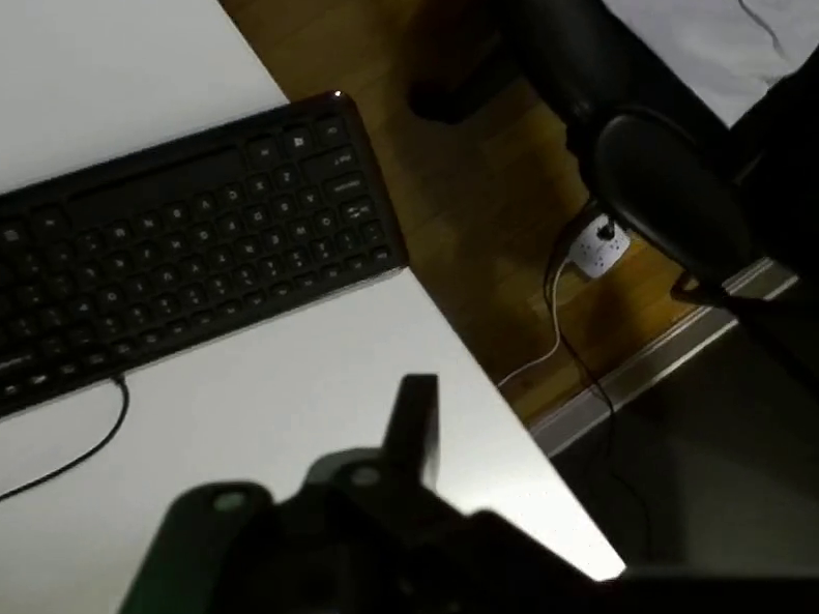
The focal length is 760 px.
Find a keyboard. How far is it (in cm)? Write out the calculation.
Position in the image: (22, 295)
Endpoints: (51, 180), (120, 372)
Apparent size = sqrt((120 - 51)**2 + (372 - 180)**2) = 204 px
Real size ~ 13.5 cm
Depth = focal length * real size / apparent size = 760 * 13.5 / 204 = 50.3 cm
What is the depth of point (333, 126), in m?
0.52
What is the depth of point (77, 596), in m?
0.62
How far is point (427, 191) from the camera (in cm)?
137.9
